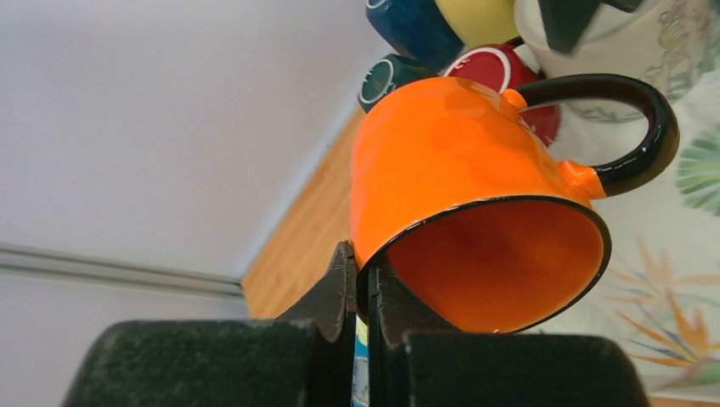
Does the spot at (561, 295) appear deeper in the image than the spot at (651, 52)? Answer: No.
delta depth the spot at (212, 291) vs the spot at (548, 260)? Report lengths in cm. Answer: Something like 51.8 cm.
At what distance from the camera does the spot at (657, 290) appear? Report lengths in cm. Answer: About 25.5 cm from the camera.
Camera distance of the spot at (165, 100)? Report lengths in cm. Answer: Approximately 47.2 cm.
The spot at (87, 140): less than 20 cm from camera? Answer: No.
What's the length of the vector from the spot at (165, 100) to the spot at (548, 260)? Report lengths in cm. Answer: Looks like 49.1 cm.
